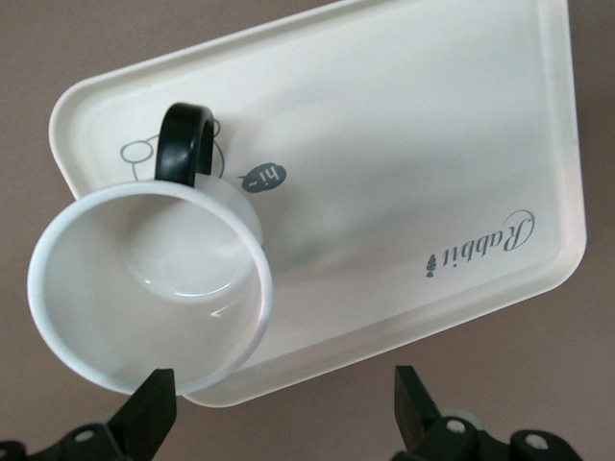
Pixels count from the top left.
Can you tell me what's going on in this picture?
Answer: A white mug with a black handle sits over one end of a pale tray with printed drawings and lettering, on a brownish surface, with two black gripper jaws at the bottom edge.
If I'm looking through this camera, how far away is the tray near column 412, row 144 in cm?
Answer: 23.9 cm
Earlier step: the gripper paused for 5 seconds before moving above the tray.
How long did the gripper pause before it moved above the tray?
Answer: 5 seconds
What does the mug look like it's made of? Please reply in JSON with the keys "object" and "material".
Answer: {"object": "mug", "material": "probably glazed ceramic"}
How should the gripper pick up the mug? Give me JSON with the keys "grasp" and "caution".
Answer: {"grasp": "close the jaws on the handle or across the rim wall", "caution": "grip gently and keep it level, since it may be breakable"}
